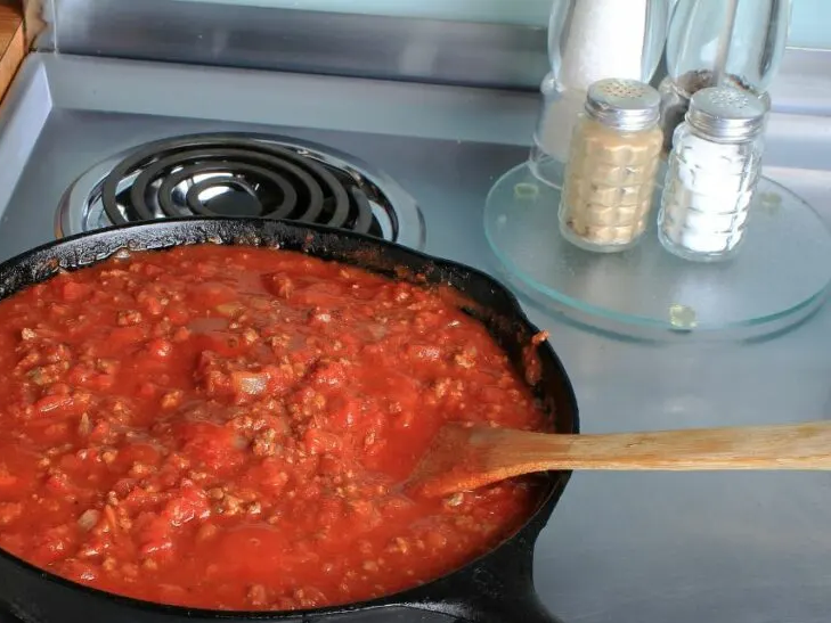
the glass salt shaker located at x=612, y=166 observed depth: 40.6 in
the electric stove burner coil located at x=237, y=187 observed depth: 44.2 in
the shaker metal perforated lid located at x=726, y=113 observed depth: 39.7 in
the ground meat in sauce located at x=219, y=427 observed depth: 34.7 in
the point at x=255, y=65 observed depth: 47.9 in
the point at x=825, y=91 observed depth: 45.5 in
